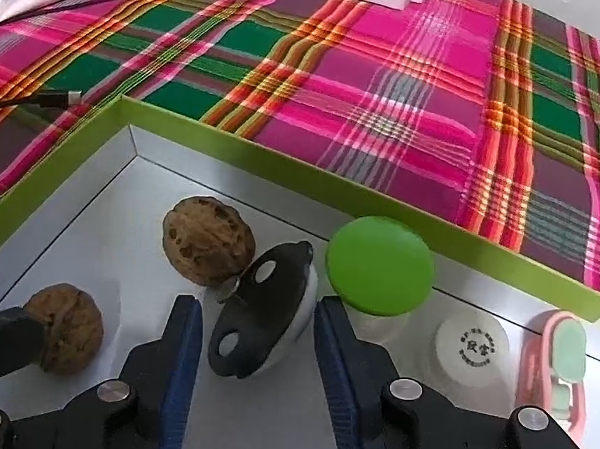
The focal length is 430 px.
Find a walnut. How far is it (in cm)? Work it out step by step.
Position in the image: (208, 240)
Edges: (173, 265), (239, 215)
Size in pixels = √((239 - 173)² + (265 - 215)²) = 83 px
Actual size ≈ 2.7 cm
Distance = focal length × actual size / size in pixels = 430 × 2.7 / 83 = 14.0 cm
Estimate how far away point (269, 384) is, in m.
0.128
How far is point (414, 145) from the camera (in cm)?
19.5
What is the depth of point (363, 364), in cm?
8.7
